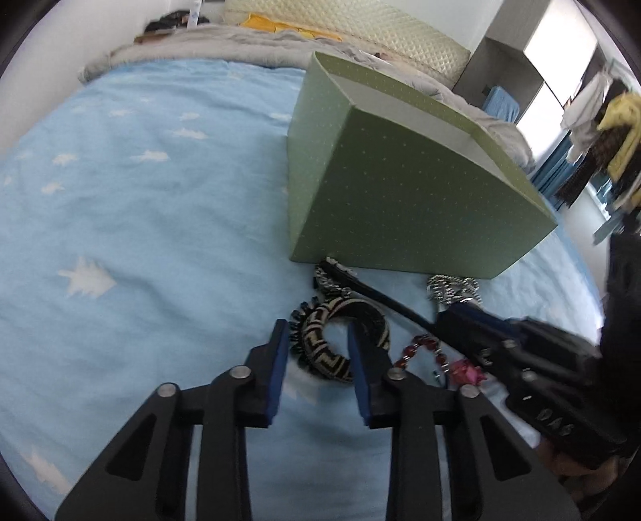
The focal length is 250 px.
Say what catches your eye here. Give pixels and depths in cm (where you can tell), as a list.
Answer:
- padded headboard [360,31]
- blue star-print sheet [119,221]: 13.4 cm
- black-and-cream patterned bangle [341,341]
- green open box [400,200]: 12.1 cm

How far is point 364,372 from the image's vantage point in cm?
8.0

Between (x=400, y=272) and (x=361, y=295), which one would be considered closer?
(x=361, y=295)

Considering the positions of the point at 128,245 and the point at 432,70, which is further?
the point at 432,70

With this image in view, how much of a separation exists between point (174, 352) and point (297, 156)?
157mm

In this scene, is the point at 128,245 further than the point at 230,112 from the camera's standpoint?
No

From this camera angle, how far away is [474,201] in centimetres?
12.3

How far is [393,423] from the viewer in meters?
0.066

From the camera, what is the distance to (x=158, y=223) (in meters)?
0.144

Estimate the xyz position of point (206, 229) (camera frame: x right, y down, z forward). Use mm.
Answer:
(-75, -23, 154)

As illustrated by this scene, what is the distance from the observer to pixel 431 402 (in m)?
0.061

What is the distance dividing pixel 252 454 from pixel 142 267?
122mm

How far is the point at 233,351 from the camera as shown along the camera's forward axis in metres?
0.117

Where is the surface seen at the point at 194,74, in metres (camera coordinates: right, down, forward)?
(-0.235, -0.363, 0.323)

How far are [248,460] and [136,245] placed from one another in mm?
142

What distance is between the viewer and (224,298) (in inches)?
5.18

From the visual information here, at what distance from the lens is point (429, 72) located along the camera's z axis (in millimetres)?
1242

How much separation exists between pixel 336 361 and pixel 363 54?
119.5 cm
